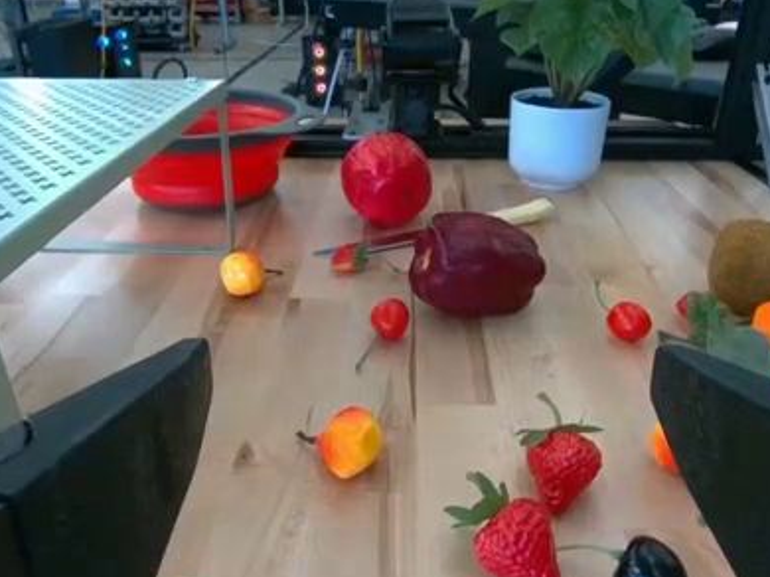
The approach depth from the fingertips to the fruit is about 43 centimeters.
